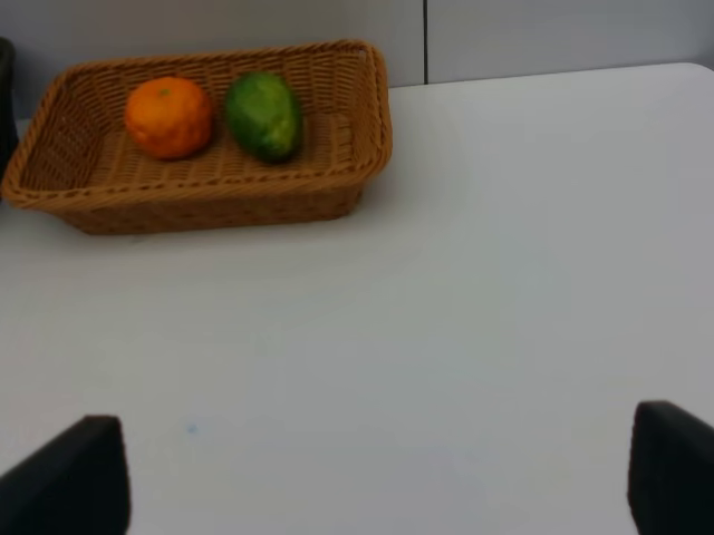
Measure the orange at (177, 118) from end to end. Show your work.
Physical size ≈ 7.3 cm
Opposite edges: (125, 118), (212, 118)
Size in the image = 212 - 125 = 87 px
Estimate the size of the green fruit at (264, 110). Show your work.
Physical size ≈ 7.6 cm
Opposite edges: (264, 73), (264, 161)
Size in the image = 161 - 73 = 88 px
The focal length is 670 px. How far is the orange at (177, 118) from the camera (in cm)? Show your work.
Distance from the camera = focal length * physical size / size in the image = 670 * 7.3 / 87 = 56.2 cm
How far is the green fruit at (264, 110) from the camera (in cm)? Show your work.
Distance from the camera = focal length * physical size / size in the image = 670 * 7.6 / 88 = 57.9 cm
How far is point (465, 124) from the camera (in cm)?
61.4
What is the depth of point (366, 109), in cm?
56.2
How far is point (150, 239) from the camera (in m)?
0.541
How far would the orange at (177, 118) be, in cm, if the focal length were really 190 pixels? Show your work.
Distance from the camera = focal length * physical size / size in the image = 190 * 7.3 / 87 = 15.9 cm
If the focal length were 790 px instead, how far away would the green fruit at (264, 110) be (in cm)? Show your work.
Distance from the camera = focal length * physical size / size in the image = 790 * 7.6 / 88 = 68.2 cm
